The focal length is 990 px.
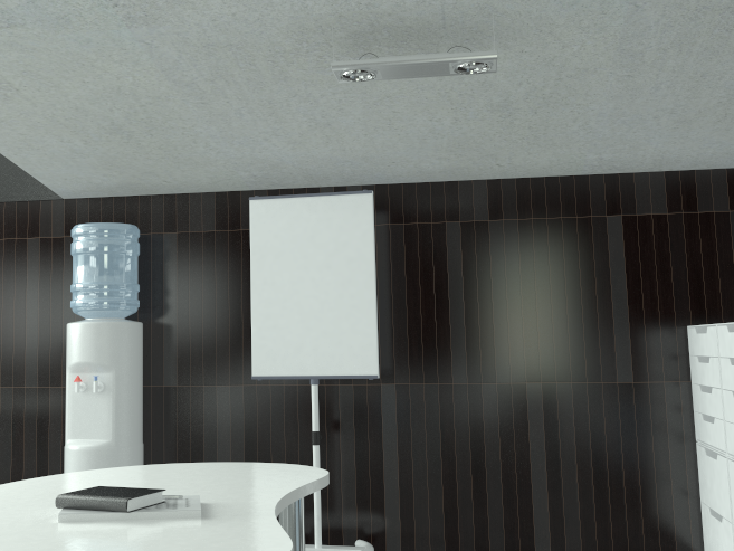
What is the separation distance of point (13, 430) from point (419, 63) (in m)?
3.48

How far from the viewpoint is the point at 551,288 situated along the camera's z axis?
538 cm

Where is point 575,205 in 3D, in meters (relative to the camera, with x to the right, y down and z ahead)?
(1.11, -0.38, 5.41)

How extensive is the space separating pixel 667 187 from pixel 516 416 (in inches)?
57.0

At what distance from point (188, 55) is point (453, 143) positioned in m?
1.55

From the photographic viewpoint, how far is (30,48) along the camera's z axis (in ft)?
12.5

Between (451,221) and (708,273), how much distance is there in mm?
1342

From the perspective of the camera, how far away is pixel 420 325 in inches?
214

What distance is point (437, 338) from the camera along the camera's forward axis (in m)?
5.43

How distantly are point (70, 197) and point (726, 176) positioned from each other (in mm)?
3637

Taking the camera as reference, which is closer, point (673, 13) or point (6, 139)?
point (673, 13)

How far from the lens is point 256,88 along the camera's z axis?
4.23 metres

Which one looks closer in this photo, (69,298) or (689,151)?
(689,151)

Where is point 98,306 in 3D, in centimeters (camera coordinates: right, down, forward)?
(-143, 17, 519)

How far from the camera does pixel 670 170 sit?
5364 millimetres

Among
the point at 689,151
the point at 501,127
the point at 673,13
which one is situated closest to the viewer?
the point at 673,13

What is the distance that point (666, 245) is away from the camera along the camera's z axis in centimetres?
534

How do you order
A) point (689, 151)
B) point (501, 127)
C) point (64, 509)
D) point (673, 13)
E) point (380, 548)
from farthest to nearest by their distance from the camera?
1. point (380, 548)
2. point (689, 151)
3. point (501, 127)
4. point (673, 13)
5. point (64, 509)

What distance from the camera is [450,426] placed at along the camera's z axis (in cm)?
540

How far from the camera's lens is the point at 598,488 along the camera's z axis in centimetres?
530

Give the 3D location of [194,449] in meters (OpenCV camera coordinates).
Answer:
(-0.97, 0.98, 5.54)

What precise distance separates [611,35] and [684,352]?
2097mm
